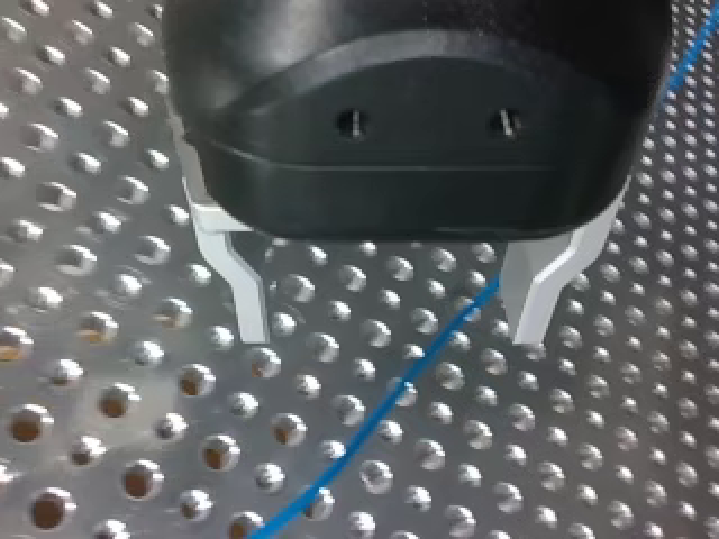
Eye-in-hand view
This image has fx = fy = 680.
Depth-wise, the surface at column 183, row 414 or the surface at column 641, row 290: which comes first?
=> the surface at column 183, row 414
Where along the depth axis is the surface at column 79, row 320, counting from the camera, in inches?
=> approx. 6.7in
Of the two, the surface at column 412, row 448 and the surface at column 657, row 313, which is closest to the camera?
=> the surface at column 412, row 448
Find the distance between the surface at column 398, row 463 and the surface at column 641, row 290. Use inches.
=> approx. 5.8in
